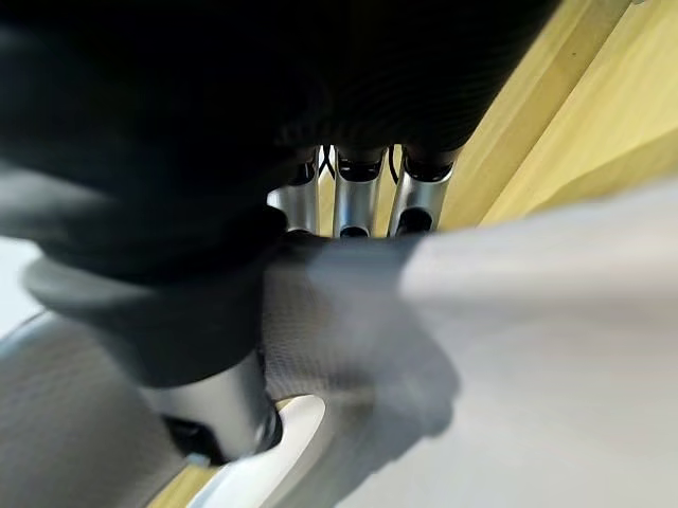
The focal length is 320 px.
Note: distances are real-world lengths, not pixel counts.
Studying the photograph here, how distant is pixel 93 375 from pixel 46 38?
0.184ft

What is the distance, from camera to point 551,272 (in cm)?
7.4

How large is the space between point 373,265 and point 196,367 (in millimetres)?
43

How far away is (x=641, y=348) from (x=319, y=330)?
73mm

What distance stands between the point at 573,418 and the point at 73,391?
0.342ft

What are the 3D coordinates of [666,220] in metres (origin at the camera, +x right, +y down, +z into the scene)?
(0.071, -0.010, 0.065)

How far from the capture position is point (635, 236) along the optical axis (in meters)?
0.070

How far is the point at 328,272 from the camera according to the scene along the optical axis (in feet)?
0.242

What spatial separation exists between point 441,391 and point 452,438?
0.011m

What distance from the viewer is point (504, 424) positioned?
0.073 m

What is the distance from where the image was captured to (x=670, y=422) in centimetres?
6.2

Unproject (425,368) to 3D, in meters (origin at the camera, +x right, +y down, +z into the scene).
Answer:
(0.023, 0.025, 0.078)

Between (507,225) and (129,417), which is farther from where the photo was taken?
(507,225)

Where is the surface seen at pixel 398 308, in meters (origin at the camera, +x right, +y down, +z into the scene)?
(0.016, 0.010, 0.076)

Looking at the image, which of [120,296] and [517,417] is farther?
[517,417]

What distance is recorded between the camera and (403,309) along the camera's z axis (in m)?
0.076

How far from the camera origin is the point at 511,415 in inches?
2.89

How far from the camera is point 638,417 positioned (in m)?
0.066

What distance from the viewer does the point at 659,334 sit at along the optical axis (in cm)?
6.8

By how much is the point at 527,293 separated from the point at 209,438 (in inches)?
3.09

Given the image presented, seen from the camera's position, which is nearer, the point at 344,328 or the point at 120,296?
the point at 120,296
